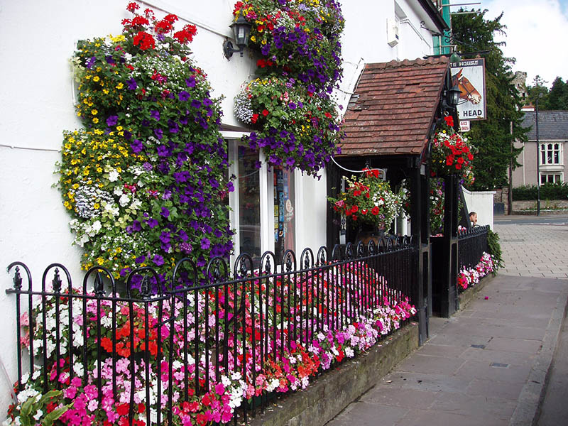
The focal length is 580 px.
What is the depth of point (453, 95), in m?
8.930
